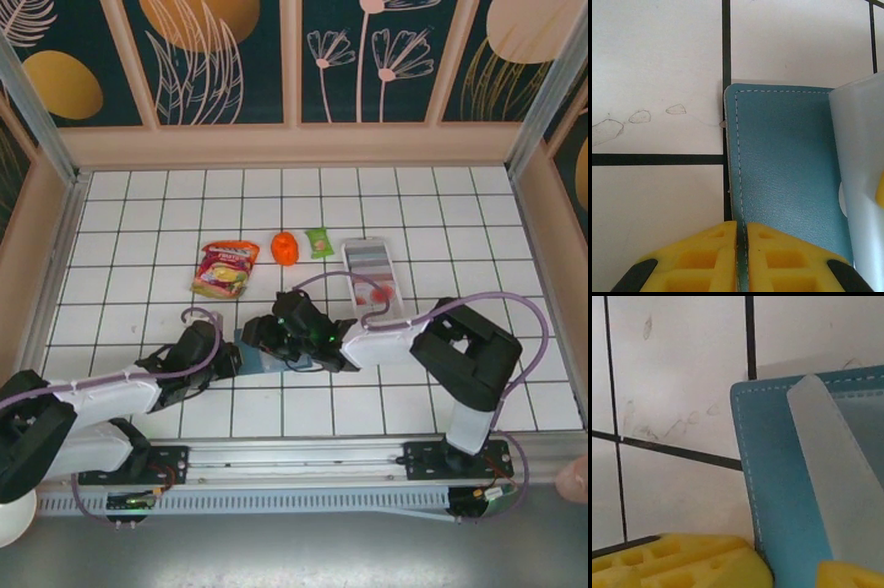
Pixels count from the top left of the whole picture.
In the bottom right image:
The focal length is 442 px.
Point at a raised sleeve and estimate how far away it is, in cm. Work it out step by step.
Pixel: (845, 477)
Edges: (818, 505), (876, 477)
Apparent size = sqrt((876 - 818)^2 + (505 - 477)^2) = 64 px
Physical size: about 1.7 cm
Depth = focal length * physical size / apparent size = 442 * 1.7 / 64 = 11.7 cm
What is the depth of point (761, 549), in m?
0.15
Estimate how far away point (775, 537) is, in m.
0.14
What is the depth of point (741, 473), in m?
0.15
